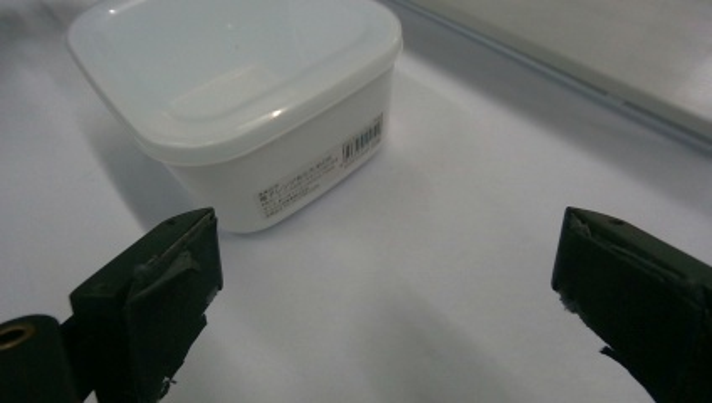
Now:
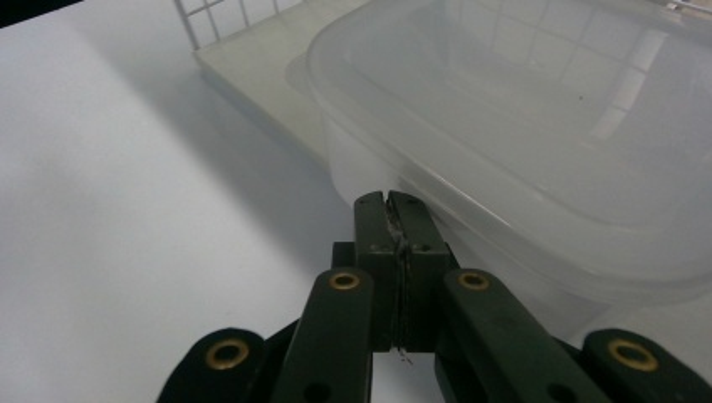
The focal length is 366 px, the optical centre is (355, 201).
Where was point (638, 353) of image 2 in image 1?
on the gripper
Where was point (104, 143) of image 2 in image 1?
out of view
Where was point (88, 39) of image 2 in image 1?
out of view
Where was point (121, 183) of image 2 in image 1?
out of view
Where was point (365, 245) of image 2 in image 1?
on the gripper
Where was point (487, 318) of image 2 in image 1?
on the gripper
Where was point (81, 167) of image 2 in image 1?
out of view
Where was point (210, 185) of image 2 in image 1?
out of view
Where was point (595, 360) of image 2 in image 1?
on the gripper
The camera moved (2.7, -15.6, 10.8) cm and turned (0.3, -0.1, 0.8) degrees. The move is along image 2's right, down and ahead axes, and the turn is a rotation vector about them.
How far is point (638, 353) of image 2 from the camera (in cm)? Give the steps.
Same point in image 1: it moves with the camera, so can't triangulate
Depth: about 5.7 cm
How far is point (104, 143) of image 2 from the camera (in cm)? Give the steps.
Same point in image 1: out of view, so can't triangulate
Depth: about 21.2 cm
